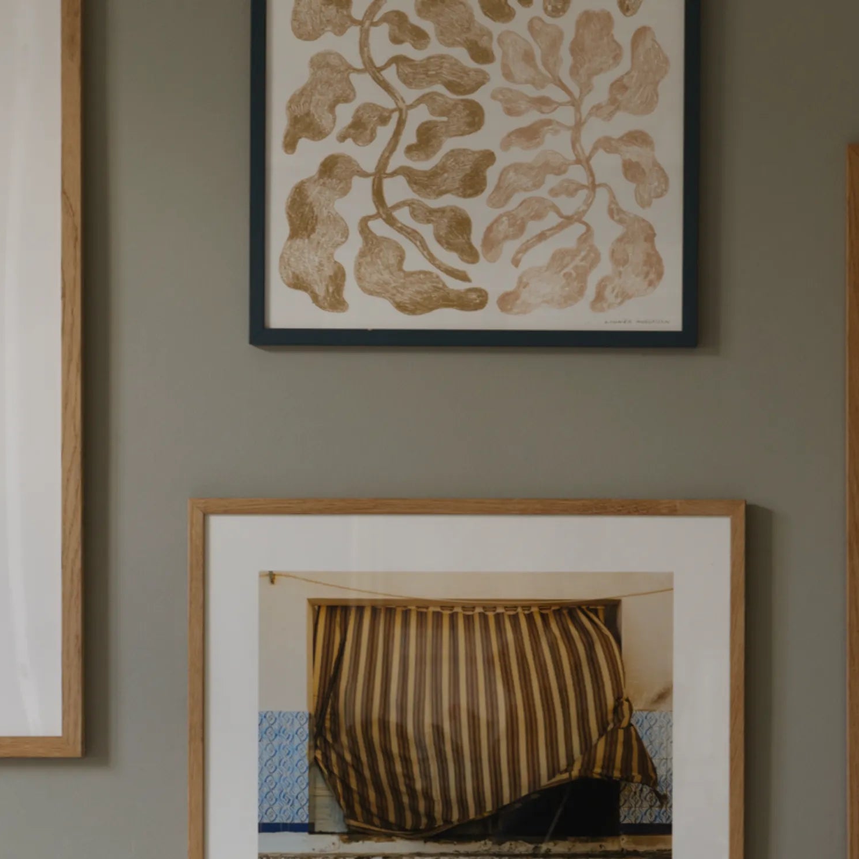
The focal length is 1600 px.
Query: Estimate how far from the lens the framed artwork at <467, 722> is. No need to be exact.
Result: Close to 146cm.
